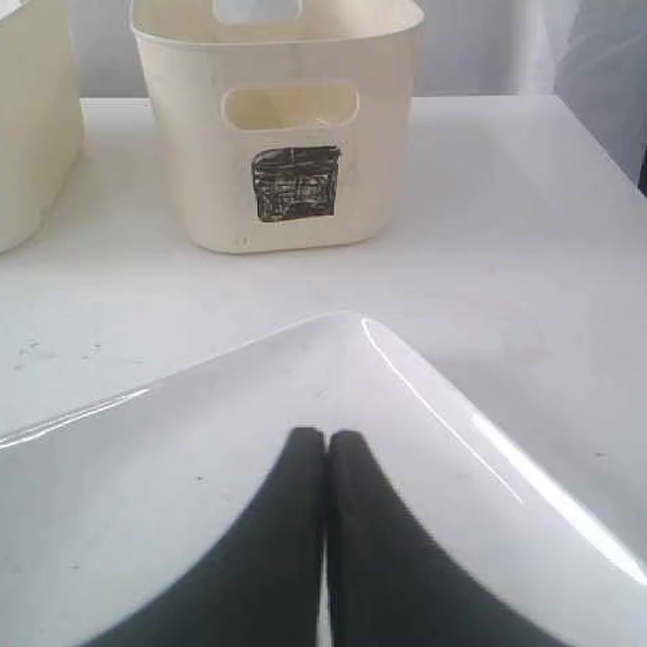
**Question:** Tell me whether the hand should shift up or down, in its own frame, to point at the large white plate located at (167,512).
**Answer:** It's down in the gripper's frame.

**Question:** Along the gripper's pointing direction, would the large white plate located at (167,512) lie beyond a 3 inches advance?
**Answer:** Yes

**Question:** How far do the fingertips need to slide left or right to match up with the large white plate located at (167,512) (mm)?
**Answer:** Around 69 millimetres to the left.

